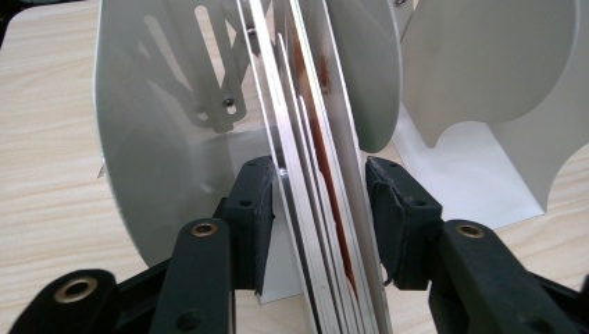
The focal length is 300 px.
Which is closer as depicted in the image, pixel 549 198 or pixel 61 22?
pixel 549 198

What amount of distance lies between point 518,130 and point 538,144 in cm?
1.8

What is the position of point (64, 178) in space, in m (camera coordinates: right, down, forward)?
(-0.185, 0.009, 0.240)

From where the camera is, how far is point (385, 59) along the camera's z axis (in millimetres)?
107

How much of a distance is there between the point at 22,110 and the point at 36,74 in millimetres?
43

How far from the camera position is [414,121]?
0.239 meters

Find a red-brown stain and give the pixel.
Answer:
[316,131]

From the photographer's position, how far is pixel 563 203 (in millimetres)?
229

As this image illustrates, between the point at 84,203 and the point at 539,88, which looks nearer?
the point at 539,88

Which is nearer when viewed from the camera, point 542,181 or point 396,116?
point 396,116

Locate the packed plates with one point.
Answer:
(316,173)

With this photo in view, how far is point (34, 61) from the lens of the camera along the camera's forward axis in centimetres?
29.5

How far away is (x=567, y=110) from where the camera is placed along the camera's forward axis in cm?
19.1

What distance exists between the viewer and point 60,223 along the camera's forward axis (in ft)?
0.737

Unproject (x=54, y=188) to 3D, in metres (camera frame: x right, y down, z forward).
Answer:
(-0.190, 0.017, 0.237)

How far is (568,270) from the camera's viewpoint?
0.683 ft

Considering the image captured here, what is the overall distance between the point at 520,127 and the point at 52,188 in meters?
0.367

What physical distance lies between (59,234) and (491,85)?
0.299m

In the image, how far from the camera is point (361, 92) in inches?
5.12
